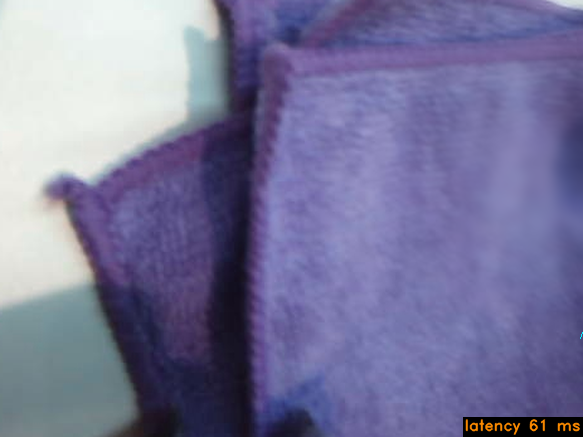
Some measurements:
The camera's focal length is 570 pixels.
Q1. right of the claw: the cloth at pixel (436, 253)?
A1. Yes

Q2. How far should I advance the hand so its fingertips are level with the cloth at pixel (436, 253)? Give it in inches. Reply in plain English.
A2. Roughly 2.0 in ahead of the tips.

